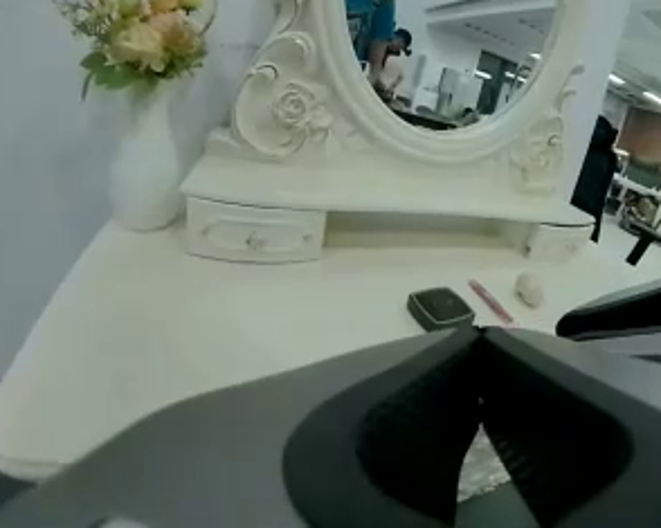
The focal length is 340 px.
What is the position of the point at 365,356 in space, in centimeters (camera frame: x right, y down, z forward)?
(0.9, 2.6, 9.9)

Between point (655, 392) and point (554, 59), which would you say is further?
point (554, 59)

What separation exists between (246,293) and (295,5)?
387 millimetres

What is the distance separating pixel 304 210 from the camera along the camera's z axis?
45.8 cm

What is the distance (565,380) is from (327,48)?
20.15 inches

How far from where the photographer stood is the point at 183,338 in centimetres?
35.4

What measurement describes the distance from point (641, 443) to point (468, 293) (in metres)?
0.449

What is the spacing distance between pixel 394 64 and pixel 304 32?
6.29 inches

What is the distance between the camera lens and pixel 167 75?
0.399 metres

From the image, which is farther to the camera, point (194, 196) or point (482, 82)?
point (482, 82)

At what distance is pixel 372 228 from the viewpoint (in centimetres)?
61.9

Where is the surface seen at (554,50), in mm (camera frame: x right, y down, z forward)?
(419, -420, 480)

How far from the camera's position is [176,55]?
376mm

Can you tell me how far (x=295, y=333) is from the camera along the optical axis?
0.382m

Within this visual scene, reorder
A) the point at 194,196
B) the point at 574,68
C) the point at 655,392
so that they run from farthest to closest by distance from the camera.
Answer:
the point at 574,68, the point at 194,196, the point at 655,392

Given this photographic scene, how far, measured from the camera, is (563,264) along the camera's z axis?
0.568m

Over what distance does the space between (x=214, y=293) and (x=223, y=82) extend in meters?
0.309

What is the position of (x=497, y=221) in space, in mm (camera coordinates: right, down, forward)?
(331, -77, 630)

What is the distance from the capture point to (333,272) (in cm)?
48.6

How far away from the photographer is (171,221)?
511 mm

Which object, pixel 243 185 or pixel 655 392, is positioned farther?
pixel 243 185

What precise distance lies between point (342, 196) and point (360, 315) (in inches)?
6.61

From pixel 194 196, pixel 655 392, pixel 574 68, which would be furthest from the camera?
pixel 574 68
